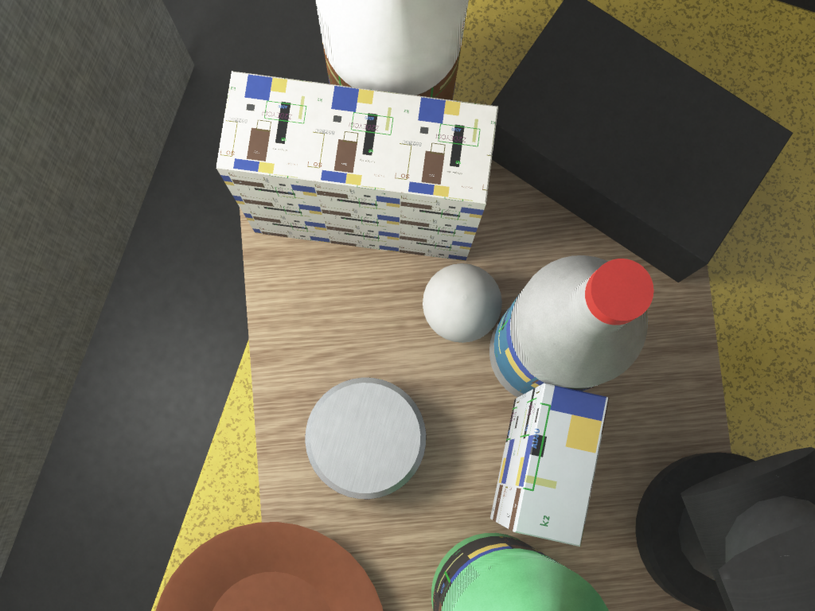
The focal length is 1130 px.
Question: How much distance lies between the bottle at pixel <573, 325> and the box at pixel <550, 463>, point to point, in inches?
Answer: 4.0 in

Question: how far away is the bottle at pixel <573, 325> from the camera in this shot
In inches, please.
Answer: 23.6 in

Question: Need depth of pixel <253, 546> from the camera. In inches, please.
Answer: 31.5 in

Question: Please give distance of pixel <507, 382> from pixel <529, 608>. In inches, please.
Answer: 10.5 in

